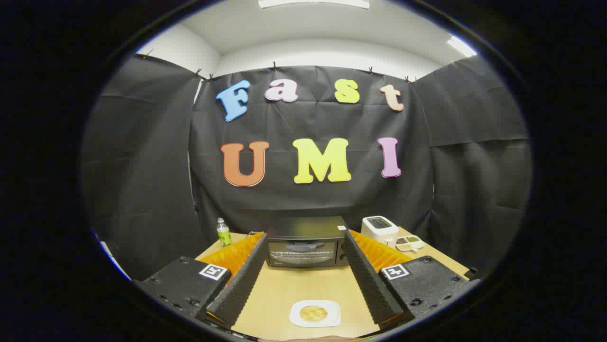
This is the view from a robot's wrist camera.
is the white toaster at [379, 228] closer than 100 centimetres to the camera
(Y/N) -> Y
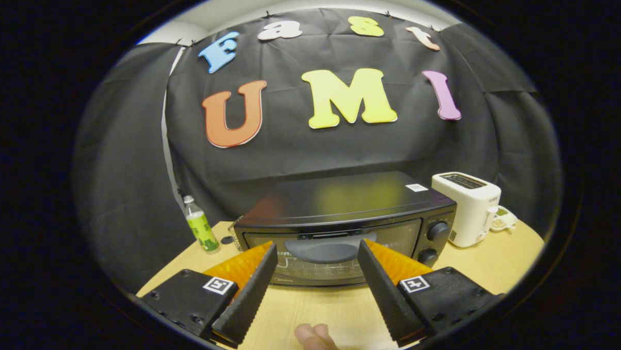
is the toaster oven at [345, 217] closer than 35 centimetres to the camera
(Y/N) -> Y
